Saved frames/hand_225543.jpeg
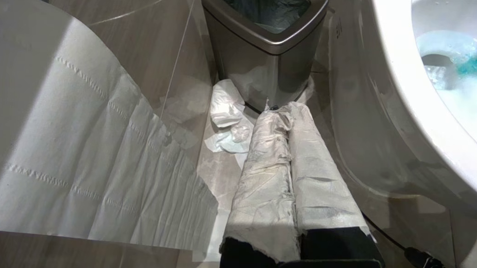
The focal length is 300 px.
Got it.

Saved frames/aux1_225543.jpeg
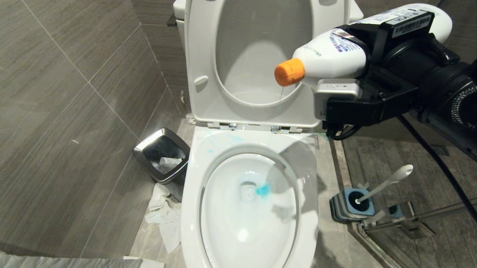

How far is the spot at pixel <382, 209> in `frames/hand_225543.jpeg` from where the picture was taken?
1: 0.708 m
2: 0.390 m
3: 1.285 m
1
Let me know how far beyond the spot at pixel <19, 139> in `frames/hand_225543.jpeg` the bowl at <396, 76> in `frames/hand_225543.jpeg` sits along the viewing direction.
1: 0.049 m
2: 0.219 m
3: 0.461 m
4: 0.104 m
2
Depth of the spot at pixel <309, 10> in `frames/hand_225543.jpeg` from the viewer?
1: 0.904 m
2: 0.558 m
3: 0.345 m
2
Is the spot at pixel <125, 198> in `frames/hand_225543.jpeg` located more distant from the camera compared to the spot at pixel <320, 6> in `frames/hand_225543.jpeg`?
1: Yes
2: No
2
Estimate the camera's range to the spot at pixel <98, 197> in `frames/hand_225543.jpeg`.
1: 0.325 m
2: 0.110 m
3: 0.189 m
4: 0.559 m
3
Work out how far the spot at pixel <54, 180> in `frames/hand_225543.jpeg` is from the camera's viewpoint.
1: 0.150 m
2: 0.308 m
1
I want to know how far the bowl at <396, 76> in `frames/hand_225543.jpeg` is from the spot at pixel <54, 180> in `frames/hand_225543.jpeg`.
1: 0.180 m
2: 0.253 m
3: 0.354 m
3
